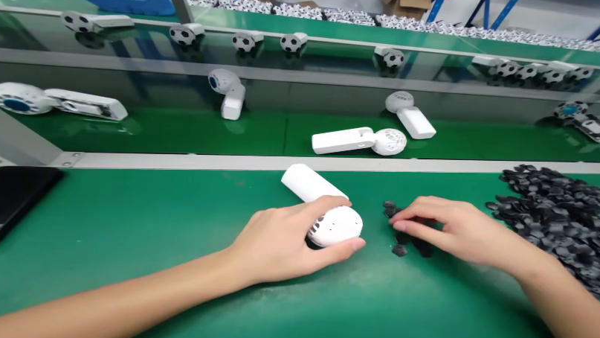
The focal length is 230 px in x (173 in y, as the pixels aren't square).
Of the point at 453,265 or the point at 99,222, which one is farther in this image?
the point at 99,222

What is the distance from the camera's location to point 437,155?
440mm

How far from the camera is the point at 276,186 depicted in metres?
0.36

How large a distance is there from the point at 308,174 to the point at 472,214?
210 mm

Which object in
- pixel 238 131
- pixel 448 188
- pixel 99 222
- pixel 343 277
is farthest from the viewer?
pixel 238 131

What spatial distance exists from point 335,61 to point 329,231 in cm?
84.5

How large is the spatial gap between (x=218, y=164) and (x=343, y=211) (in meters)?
0.23

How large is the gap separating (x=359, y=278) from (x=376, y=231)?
3.17 inches

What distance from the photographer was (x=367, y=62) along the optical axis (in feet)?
2.74

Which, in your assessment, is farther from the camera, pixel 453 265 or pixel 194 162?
pixel 194 162

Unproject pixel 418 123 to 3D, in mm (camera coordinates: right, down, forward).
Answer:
(245, -123, 452)

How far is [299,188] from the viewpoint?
1.062 ft

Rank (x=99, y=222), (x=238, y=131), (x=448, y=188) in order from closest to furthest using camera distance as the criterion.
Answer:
(x=99, y=222)
(x=448, y=188)
(x=238, y=131)

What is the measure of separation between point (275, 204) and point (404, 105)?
0.40m

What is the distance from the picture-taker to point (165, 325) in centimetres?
23.3

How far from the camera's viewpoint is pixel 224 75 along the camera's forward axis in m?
0.53

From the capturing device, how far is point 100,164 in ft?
1.22

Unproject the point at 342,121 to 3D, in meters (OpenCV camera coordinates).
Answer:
(0.104, -0.147, 0.549)

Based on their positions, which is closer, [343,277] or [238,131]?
[343,277]

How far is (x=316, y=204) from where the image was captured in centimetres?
23.9

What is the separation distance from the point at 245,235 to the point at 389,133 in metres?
0.31

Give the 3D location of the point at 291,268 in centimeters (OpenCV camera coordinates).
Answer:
(-0.7, 12.6, 21.6)

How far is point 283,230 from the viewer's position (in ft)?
0.76
